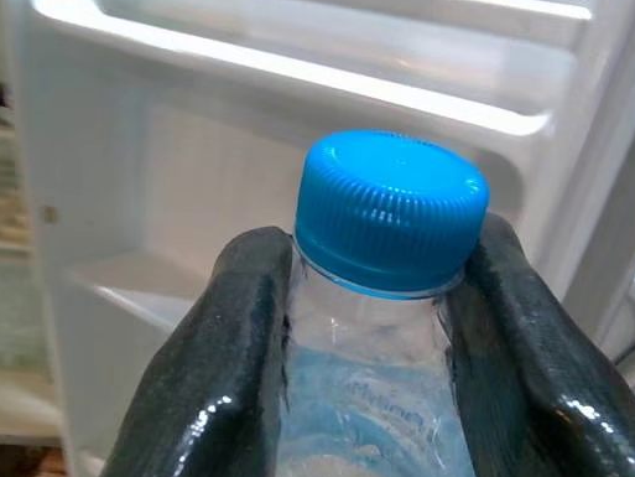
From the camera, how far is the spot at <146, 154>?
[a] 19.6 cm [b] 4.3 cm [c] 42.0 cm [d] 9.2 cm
[c] 42.0 cm
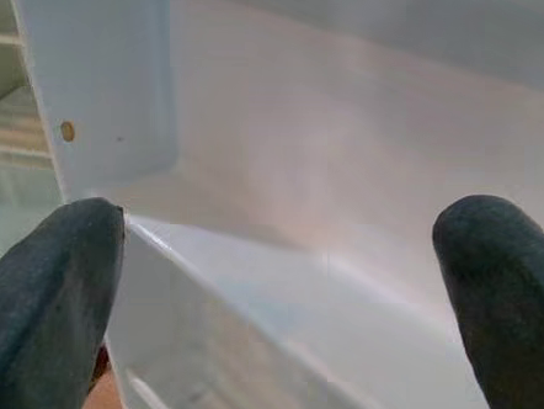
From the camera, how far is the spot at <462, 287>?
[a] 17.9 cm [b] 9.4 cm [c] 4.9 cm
[b] 9.4 cm
